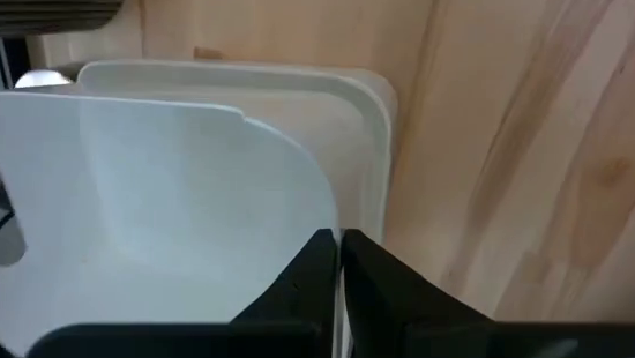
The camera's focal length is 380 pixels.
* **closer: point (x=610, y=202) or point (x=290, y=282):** point (x=290, y=282)
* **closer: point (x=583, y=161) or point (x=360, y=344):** point (x=360, y=344)
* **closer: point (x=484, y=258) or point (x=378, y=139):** point (x=378, y=139)
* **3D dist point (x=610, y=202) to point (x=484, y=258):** 8 cm
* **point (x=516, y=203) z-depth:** 24 cm
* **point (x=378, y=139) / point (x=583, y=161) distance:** 12 cm
